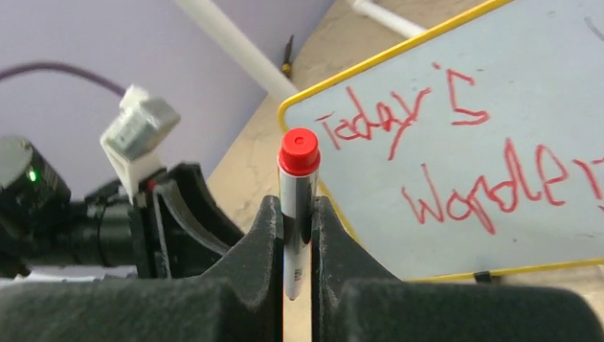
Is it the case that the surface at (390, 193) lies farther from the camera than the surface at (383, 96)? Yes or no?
Yes.

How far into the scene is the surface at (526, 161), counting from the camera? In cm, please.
Roughly 28 centimetres.

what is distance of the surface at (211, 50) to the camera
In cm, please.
Roughly 82 centimetres.

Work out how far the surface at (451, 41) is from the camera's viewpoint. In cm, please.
Roughly 26 centimetres.

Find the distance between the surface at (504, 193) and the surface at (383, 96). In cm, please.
Roughly 11 centimetres.

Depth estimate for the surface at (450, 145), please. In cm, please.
Roughly 30 centimetres.

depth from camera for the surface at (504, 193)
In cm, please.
Roughly 30 centimetres.

